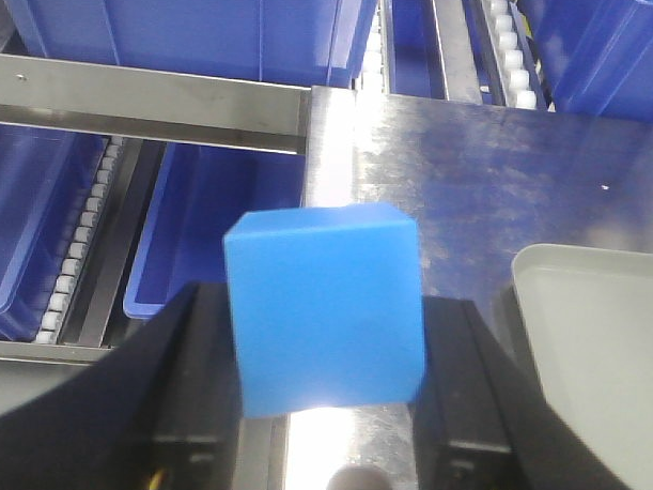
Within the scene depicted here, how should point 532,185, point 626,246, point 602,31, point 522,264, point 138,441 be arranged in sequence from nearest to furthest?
point 138,441
point 522,264
point 626,246
point 532,185
point 602,31

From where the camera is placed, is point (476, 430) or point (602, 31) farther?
point (602, 31)

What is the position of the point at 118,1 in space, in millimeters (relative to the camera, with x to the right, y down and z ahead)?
(-176, -206, 437)

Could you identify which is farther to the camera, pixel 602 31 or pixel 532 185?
pixel 602 31

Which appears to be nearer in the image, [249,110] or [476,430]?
[476,430]

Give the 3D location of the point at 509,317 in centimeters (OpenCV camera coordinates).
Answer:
(12.1, 4.8, 35.6)

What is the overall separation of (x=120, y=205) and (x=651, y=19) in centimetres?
98.0

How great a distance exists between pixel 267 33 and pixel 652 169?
1.192ft

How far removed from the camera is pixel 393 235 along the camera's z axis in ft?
0.29

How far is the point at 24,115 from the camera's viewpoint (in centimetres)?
55.7

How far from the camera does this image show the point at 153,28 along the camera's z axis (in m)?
0.46

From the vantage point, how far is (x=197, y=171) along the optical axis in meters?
1.15

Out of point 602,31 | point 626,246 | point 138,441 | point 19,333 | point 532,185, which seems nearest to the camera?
point 138,441

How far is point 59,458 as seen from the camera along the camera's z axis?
0.201 feet

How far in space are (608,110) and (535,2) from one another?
7.51 inches

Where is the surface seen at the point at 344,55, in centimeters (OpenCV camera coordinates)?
(1.8, -18.0, 49.2)

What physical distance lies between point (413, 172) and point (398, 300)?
356 millimetres

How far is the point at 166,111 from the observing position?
545 mm

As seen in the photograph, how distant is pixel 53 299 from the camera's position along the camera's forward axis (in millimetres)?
963

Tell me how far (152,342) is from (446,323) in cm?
5.4

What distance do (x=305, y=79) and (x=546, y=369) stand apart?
339mm

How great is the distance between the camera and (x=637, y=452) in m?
0.30

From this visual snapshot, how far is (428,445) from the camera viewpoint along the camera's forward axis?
0.09 metres
